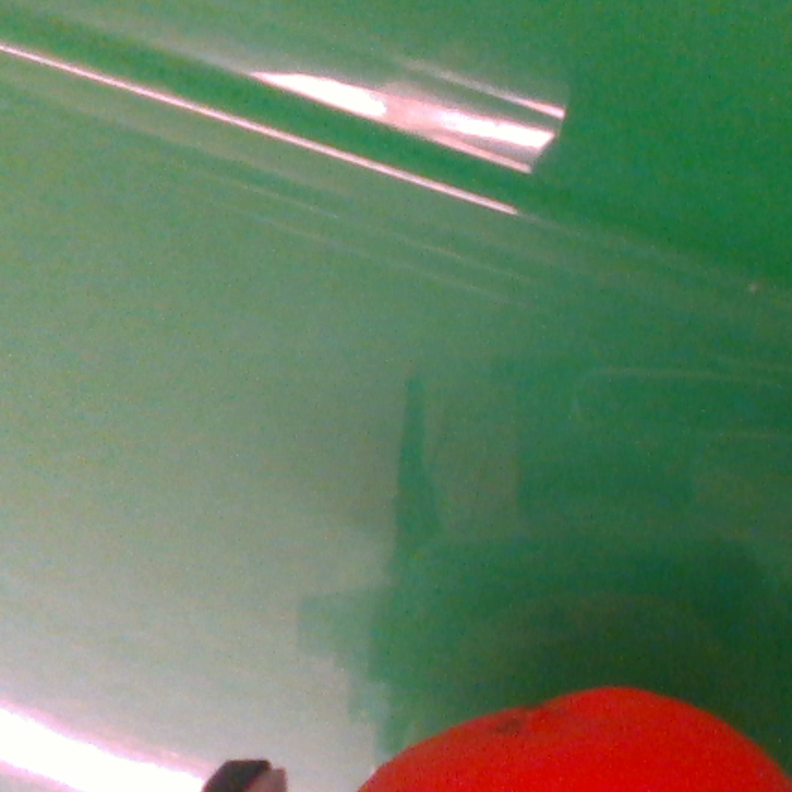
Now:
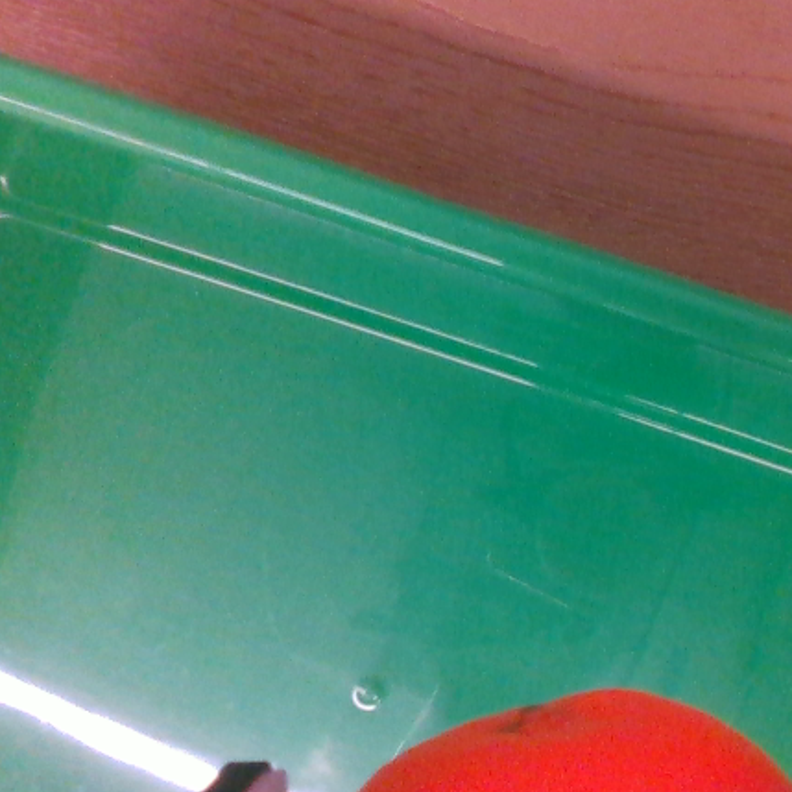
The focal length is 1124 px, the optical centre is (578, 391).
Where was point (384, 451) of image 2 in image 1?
[211, 359]
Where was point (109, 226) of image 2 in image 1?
out of view
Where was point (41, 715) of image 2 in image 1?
out of view
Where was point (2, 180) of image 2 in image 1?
out of view
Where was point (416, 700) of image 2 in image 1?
out of view
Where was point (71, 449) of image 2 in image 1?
out of view
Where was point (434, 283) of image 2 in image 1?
out of view
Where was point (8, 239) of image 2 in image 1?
out of view
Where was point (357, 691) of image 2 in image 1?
out of view
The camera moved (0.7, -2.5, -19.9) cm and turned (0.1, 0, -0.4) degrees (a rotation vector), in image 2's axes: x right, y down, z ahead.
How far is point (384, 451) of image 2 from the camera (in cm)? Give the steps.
In image 1: (211, 359)
Lens distortion: small
Corrected for the turn = (211, 359) rotated by (-0.1, 0, 0.4) degrees = (211, 358)
Parallax in x = 211 − 384 = -173 px
Pixels from centre = 211 − 578 = -367 px
Depth = (focal length × move right − pixels from centre × move ahead) / parallax = (1124 × 0.7 − (-367) × (-19.9)) / (-173) = (786.8 − 7303.3) / (-173) = -6516.5 / (-173) = 37.7 cm
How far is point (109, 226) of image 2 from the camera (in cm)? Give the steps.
In image 1: out of view, so can't triangulate
Depth by eye ≈ 37.9 cm
